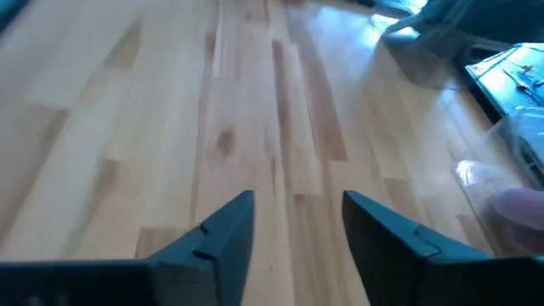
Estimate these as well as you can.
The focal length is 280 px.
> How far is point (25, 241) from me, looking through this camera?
20.3 cm, roughly.
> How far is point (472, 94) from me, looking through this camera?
53.9 cm, roughly.
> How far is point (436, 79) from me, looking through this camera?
53.1 cm, roughly.
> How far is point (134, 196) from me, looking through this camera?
24.5 cm, roughly.
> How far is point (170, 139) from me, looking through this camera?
28.8 cm, roughly.
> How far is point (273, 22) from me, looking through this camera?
48.3 cm, roughly.
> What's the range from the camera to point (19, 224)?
Its depth is about 20.8 cm.
